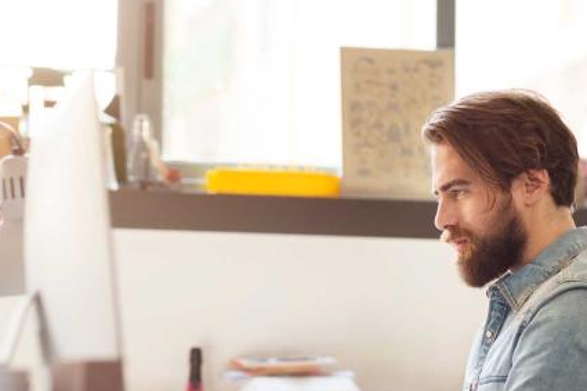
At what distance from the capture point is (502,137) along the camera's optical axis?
2.32 meters

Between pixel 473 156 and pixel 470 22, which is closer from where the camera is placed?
pixel 473 156

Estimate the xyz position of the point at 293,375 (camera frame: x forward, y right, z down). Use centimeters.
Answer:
(321, 0, 42)

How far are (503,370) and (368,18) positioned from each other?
1767 millimetres

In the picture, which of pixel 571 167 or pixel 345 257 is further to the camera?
pixel 345 257

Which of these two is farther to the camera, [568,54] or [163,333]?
[568,54]

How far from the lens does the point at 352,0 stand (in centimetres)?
375

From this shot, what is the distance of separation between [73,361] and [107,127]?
2.40 m

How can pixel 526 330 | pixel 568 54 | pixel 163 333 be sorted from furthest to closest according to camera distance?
1. pixel 568 54
2. pixel 163 333
3. pixel 526 330

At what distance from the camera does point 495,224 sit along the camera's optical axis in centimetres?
234

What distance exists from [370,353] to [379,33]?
0.89 metres

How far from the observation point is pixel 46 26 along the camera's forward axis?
3.53 m

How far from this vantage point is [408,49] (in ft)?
12.0

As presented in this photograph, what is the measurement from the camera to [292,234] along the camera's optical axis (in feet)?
11.3

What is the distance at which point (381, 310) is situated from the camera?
11.5 ft

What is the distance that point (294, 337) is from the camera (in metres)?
3.43

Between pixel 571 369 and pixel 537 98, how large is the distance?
54 centimetres

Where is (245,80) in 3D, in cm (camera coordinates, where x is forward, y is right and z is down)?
(368, -13, -30)

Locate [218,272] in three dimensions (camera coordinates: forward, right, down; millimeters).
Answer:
(3394, -183, 190)

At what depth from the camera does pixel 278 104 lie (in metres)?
3.68

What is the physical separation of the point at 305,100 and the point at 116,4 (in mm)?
555

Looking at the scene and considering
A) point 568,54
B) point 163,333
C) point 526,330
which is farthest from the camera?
point 568,54

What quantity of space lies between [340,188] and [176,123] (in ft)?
1.51
